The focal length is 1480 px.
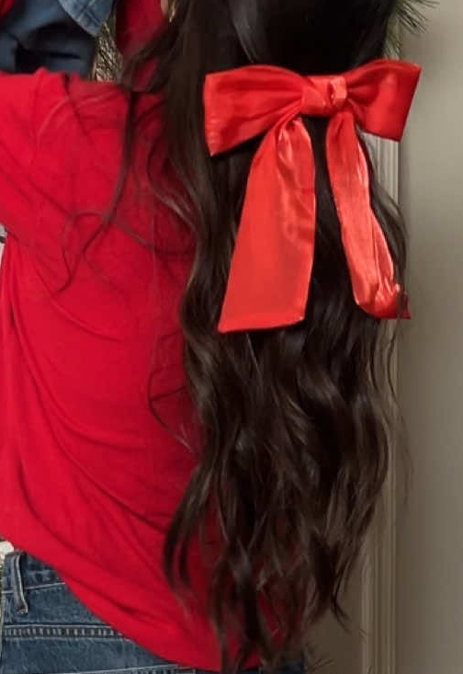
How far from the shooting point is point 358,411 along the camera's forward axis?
1.09m

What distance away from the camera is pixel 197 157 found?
100 cm

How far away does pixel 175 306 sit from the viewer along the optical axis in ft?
3.43

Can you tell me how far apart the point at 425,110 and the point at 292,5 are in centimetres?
110

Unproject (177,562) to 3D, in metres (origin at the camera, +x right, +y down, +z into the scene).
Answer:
(-0.04, 0.16, 1.06)

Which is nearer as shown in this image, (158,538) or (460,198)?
(158,538)

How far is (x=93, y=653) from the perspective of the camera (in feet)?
3.45

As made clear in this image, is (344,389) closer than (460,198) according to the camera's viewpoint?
Yes

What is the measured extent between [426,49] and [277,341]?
3.66ft

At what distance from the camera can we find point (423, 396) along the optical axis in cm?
209

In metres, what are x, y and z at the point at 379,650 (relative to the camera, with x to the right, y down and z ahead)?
(0.19, 0.41, 1.97)

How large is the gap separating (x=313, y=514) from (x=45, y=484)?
198 millimetres

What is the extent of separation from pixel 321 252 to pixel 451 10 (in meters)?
1.14

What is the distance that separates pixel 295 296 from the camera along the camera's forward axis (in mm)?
1006

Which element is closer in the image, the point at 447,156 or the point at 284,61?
the point at 284,61

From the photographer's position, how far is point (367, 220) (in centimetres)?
103

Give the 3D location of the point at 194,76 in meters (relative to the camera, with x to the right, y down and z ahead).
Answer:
(-0.03, -0.18, 1.01)

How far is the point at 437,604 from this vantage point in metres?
2.12

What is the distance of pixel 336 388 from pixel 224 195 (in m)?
0.17

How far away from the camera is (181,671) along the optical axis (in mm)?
1072

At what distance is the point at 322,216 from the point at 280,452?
171 mm
